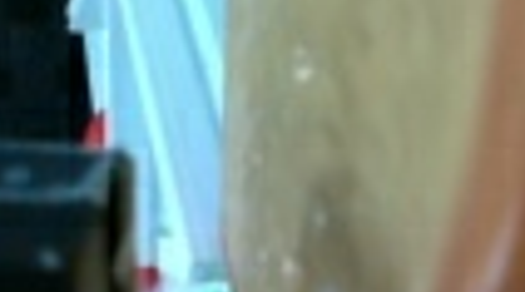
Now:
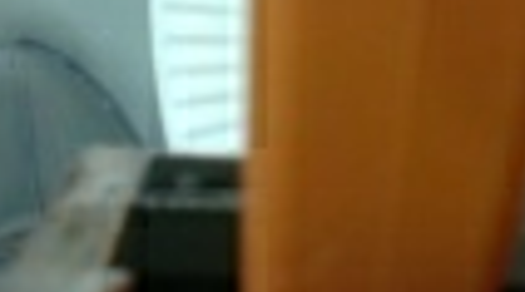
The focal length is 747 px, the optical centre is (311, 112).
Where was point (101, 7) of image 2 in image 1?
out of view
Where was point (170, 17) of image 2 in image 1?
out of view
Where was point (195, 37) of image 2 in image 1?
out of view
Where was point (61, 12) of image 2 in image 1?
out of view
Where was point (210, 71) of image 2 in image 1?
out of view
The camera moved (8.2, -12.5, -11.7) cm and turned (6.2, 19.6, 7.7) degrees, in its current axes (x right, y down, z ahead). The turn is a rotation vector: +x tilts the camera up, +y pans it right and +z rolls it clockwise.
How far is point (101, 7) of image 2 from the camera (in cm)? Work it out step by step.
In image 1: out of view, so can't triangulate
Estimated depth ~ 26.6 cm
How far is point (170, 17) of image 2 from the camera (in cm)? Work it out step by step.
In image 1: out of view, so can't triangulate
Estimated depth ~ 20.6 cm
